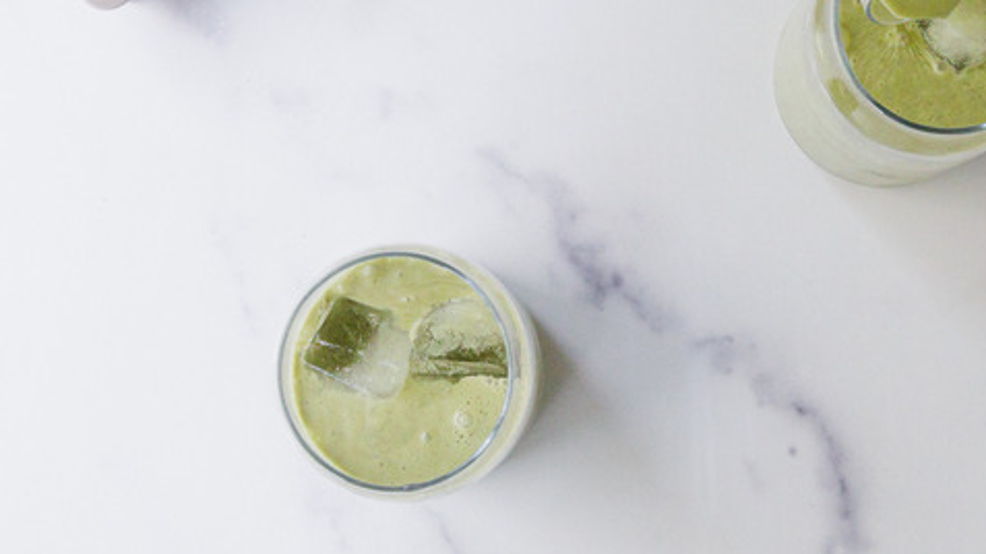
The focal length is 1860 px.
**Question:** Please determine how far apart the glass rim at (302, 317) and the frothy green drink at (408, 373) are.
**Answer:** 4.0cm

**Question:** Compute the depth of the ice cube in glass at (360, 348) in camera coordinates.
**Answer:** 61.9cm

**Question:** Q: distance between the ice cube in glass at (360, 348) and the surface at (356, 69)?
**Answer:** 10.9cm

**Question:** the camera and the glass rim at (302, 317) more than 30cm apart? True or false?
**Answer:** true

